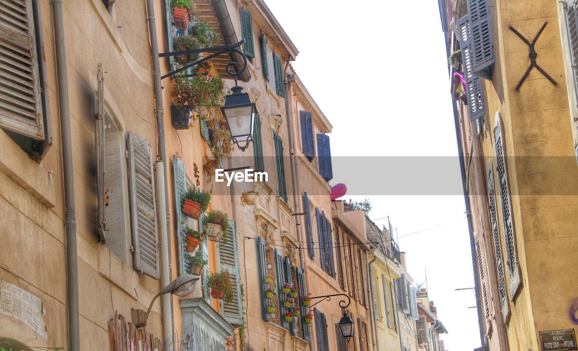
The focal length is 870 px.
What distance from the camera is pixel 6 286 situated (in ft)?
16.6

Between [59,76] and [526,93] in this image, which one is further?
[526,93]

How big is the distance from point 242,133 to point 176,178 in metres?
1.18

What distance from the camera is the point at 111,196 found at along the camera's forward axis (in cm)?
798

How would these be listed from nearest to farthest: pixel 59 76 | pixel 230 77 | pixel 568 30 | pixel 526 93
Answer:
pixel 59 76 < pixel 568 30 < pixel 526 93 < pixel 230 77

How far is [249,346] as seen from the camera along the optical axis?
44.9 feet

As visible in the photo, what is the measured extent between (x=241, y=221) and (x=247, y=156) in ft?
5.91

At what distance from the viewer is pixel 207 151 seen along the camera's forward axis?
1306cm

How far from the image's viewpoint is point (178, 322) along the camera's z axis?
397 inches

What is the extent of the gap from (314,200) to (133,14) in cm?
1336

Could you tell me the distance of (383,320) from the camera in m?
31.0

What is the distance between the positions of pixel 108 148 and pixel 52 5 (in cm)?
201

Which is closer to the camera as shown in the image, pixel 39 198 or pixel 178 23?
pixel 39 198

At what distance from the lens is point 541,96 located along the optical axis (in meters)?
10.6

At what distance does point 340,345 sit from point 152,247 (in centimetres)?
1529

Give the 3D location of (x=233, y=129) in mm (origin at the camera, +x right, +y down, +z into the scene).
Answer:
(-735, -607, 11422)

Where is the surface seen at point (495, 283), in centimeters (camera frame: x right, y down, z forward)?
(381, 200, 1602)

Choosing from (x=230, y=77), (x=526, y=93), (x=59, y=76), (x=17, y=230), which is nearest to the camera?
(x=17, y=230)

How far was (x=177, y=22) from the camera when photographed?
12180 millimetres

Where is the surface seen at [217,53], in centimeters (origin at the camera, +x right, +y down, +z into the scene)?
(-83, -141, 1009)

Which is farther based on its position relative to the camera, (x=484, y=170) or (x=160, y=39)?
(x=484, y=170)

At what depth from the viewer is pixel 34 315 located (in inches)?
215

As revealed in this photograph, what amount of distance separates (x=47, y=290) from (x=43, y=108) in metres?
1.21
